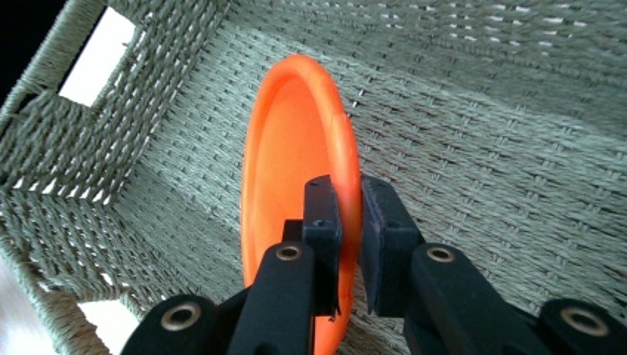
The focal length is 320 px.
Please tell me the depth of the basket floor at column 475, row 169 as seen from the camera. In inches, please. about 7.7 inches
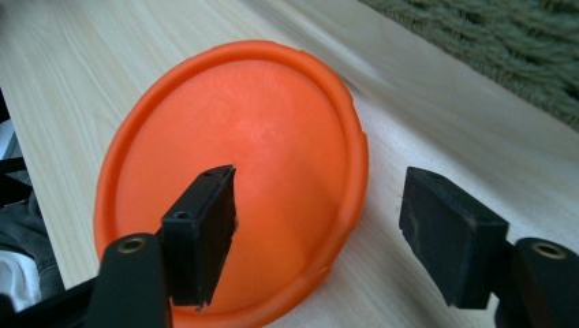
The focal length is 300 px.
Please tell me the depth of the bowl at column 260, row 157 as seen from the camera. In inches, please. about 6.0 inches
